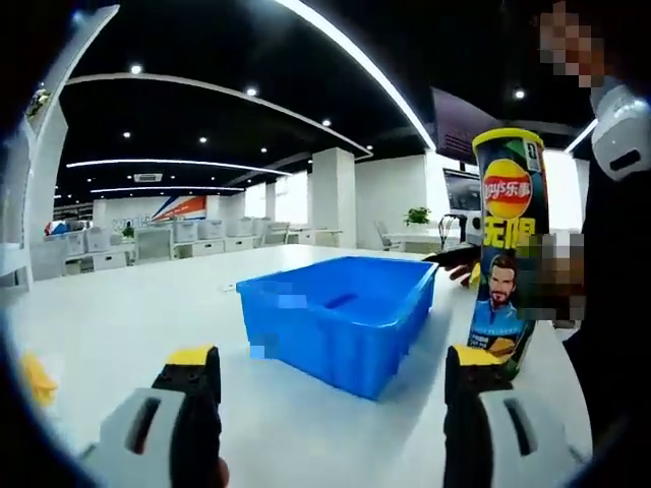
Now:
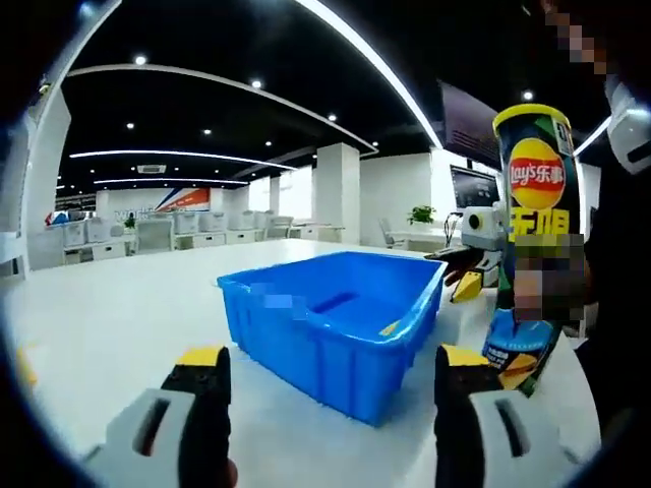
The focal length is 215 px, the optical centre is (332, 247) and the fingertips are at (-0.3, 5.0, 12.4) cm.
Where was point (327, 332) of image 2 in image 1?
[336, 322]
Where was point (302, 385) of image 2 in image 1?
[315, 372]
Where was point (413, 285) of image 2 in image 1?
[408, 283]
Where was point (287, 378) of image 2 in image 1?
[301, 367]
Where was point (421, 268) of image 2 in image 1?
[416, 269]
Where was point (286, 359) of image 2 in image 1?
[300, 351]
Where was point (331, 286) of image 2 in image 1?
[334, 288]
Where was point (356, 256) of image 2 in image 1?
[356, 260]
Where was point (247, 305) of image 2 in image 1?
[264, 307]
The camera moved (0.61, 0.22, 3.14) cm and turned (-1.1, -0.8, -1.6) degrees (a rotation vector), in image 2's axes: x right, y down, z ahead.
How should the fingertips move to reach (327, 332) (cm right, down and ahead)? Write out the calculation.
Match in image 1: (336, 322)
Lens distortion: too large to triangulate
Depth by eye ≈ 10.2 cm
Right of the camera ≈ -0.3 cm
Down from the camera ≈ 4.3 cm
Offset = (right, down, depth) − fingertips = (-0.3, 4.3, 10.2) − (-0.3, 5.0, 12.4) = (0.0, -0.7, -2.2) cm
Between the fingers? yes
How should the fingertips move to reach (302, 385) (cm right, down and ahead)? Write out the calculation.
Match in image 1: (315, 372)
Lens distortion: too large to triangulate
Depth by eye ≈ 13.2 cm
Right of the camera ≈ -2.2 cm
Down from the camera ≈ 10.1 cm
Offset = (right, down, depth) − fingertips = (-2.2, 10.1, 13.2) − (-0.3, 5.0, 12.4) = (-1.9, 5.1, 0.8) cm
Between the fingers? no
